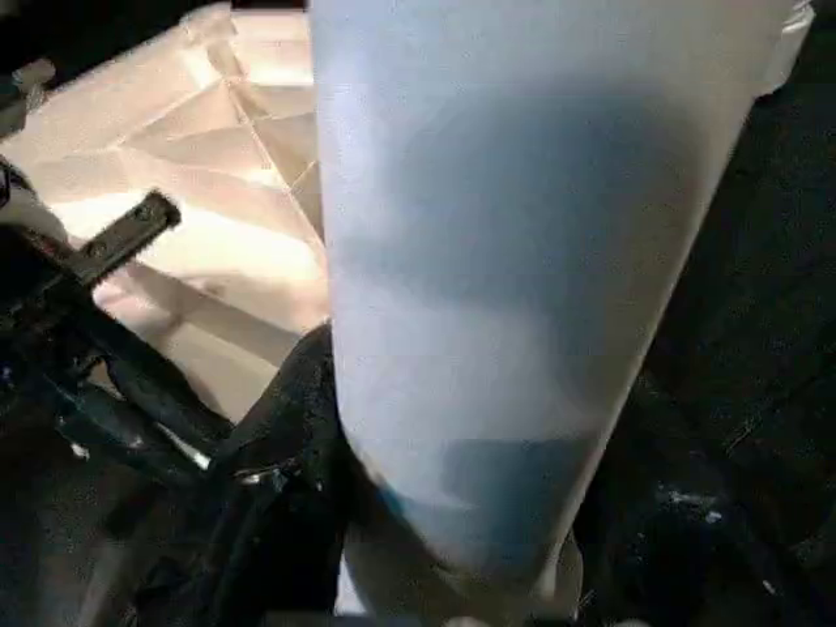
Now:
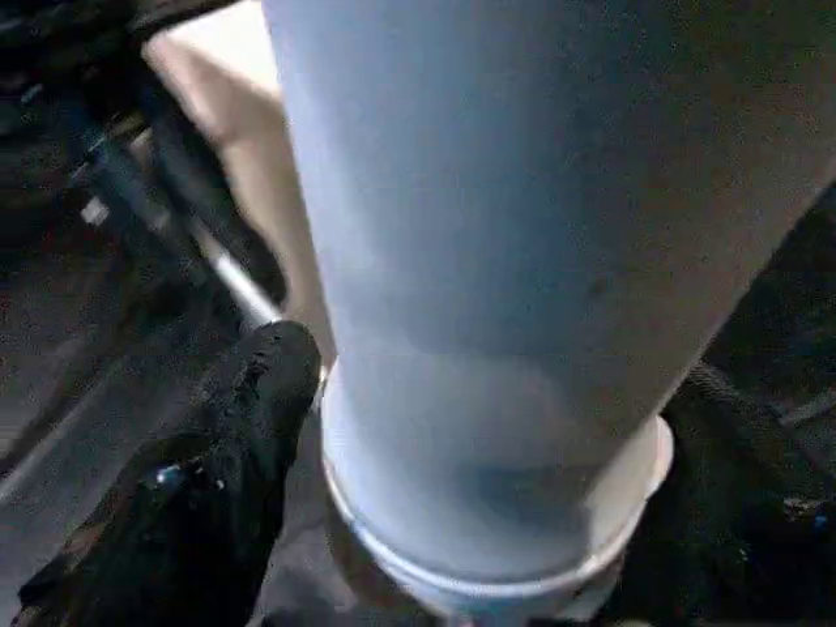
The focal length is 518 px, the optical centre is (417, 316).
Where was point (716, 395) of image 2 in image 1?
on the gripper
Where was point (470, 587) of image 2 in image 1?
out of view
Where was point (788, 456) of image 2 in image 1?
on the gripper
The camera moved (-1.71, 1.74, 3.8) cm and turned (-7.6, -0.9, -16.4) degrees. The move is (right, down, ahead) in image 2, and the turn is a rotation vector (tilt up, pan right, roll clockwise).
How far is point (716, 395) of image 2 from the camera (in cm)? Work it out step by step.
Match in image 1: it moves with the camera, so can't triangulate
Estimated depth ≈ 7.8 cm
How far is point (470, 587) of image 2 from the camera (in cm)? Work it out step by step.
Match in image 1: out of view, so can't triangulate
Estimated depth ≈ 8.0 cm
